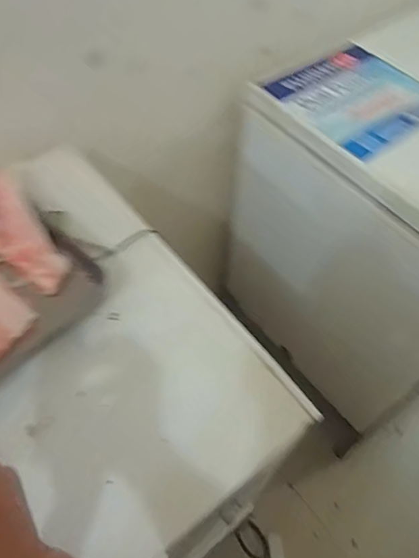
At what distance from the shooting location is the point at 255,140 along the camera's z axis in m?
1.268

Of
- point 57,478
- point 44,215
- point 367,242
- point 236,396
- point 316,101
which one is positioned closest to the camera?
point 57,478

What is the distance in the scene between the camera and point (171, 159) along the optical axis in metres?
1.228

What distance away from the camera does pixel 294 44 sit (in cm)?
113.4

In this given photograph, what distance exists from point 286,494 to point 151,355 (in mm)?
1080

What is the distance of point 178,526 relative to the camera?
0.519 metres

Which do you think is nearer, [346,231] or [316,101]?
[316,101]

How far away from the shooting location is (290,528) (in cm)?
143.1

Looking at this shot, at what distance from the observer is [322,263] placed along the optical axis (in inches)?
59.51

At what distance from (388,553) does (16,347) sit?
51.01 inches

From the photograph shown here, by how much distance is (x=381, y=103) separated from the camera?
38.60 inches

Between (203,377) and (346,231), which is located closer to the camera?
(203,377)

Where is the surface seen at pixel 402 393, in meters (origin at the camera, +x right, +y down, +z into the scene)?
(0.591, 0.352, 1.424)

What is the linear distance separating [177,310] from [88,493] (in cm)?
27.0

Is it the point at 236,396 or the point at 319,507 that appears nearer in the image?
the point at 236,396

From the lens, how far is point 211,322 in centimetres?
68.5

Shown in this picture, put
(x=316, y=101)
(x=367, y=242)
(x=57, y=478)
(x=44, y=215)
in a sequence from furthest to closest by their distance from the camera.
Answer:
(x=367, y=242) > (x=316, y=101) > (x=44, y=215) > (x=57, y=478)

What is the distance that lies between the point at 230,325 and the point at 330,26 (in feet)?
2.784

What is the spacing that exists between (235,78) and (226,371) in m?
0.789

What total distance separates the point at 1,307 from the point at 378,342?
45.35 inches

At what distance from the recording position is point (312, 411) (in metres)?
0.608

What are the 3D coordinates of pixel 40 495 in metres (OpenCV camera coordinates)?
(-0.198, 0.254, 0.537)

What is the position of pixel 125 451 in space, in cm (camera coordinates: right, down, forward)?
(-10.4, 21.4, 57.0)
